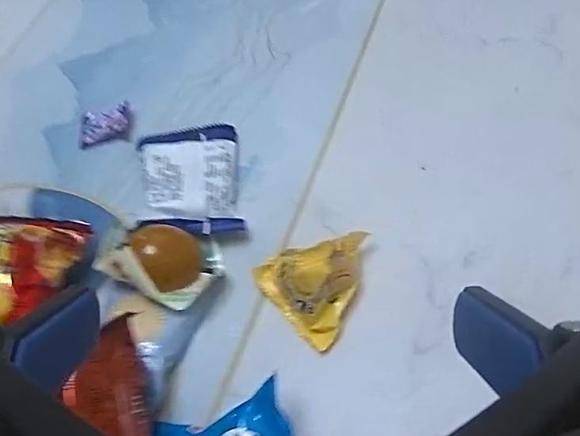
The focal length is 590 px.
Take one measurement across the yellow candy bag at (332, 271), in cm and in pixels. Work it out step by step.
Real span ≈ 5.6 cm
Edge pixels: (284, 315), (361, 246)
Span in the image = √((361 − 284)² + (315 − 246)²) = 103 px
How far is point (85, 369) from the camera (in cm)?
24.4
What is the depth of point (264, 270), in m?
0.32
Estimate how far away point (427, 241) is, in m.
0.33
